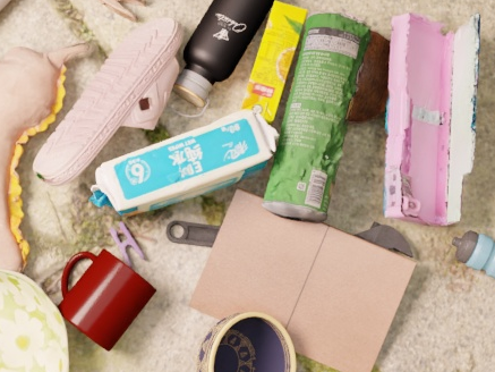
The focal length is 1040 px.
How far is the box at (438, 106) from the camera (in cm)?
112.5
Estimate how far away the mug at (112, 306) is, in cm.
111.3
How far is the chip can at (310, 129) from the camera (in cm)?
111.2
